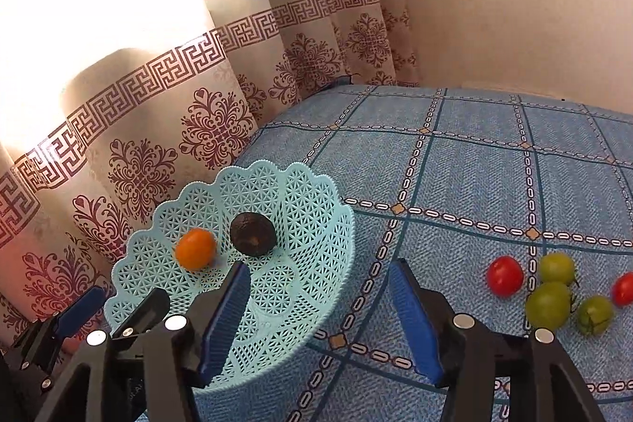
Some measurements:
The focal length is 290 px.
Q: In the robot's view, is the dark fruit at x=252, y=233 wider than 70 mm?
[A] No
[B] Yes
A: A
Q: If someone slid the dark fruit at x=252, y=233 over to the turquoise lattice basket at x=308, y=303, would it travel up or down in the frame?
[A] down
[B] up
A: A
